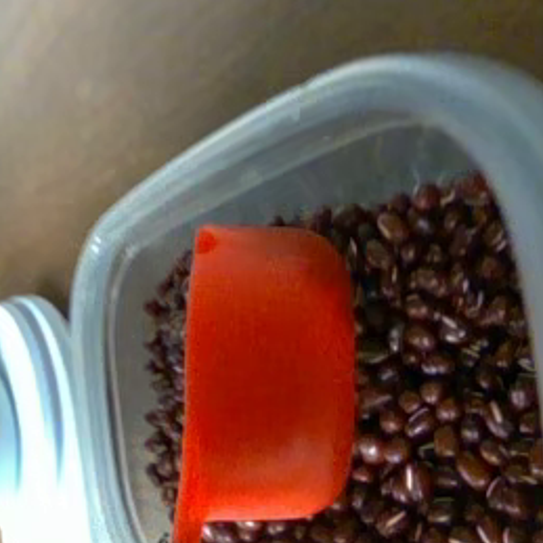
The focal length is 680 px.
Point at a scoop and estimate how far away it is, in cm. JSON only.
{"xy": [267, 441], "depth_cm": 11.6}
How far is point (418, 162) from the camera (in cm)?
14.0
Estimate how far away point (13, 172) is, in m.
0.486
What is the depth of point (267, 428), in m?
0.117
